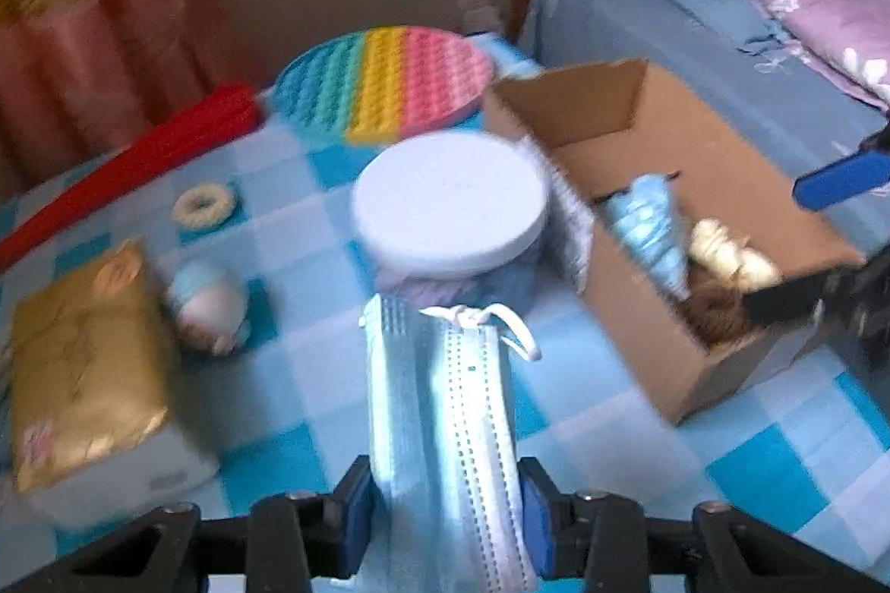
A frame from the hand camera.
Query: distance from camera to the white lid?
Options: 0.274 m | 0.176 m
Result: 0.274 m
Query: Can I get the width of the white lid?
Options: 0.174 m | 0.561 m | 0.097 m | 0.312 m
Result: 0.097 m
Query: How far away does the blue face mask at 448,515 sit from the point where this was shot?
Options: 0.214 m | 0.348 m | 0.081 m | 0.132 m
Result: 0.132 m
